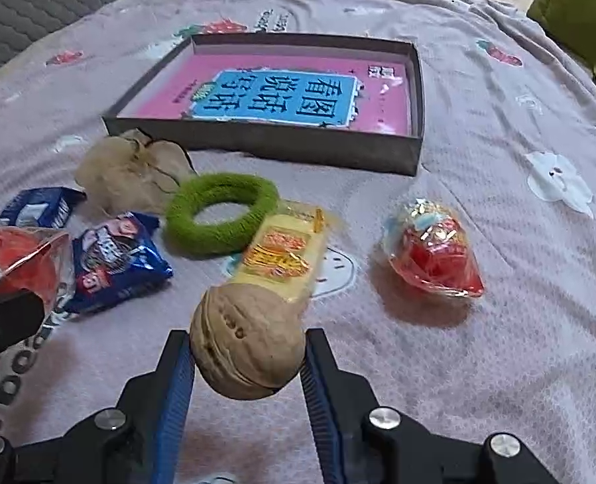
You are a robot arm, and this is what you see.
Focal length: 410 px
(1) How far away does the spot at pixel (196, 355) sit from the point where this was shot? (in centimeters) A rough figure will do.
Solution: 11
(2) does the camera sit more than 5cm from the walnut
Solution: yes
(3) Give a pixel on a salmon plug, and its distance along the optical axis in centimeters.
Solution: no salmon plug in this image
